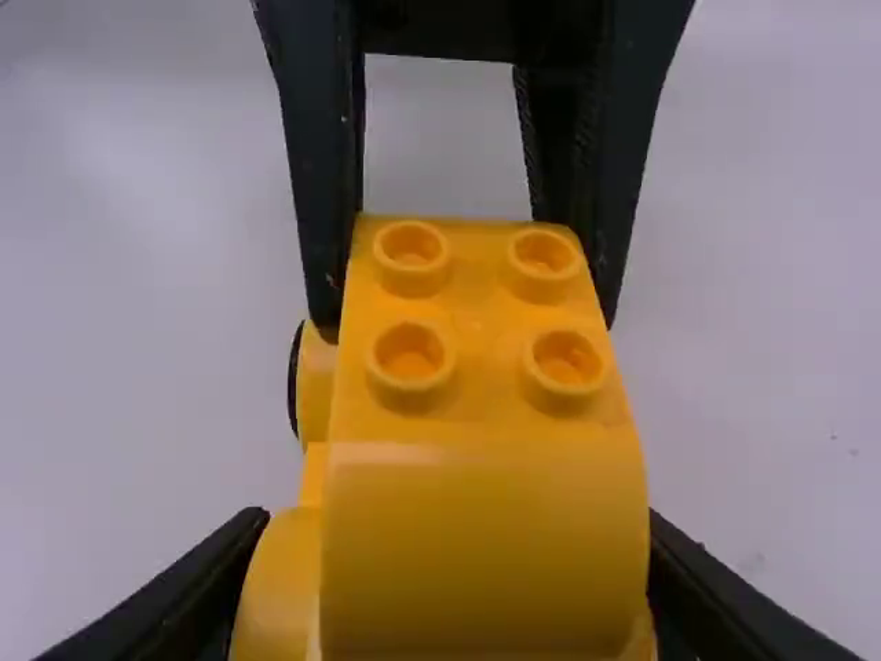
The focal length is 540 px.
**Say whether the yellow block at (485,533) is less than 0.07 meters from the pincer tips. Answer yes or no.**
yes

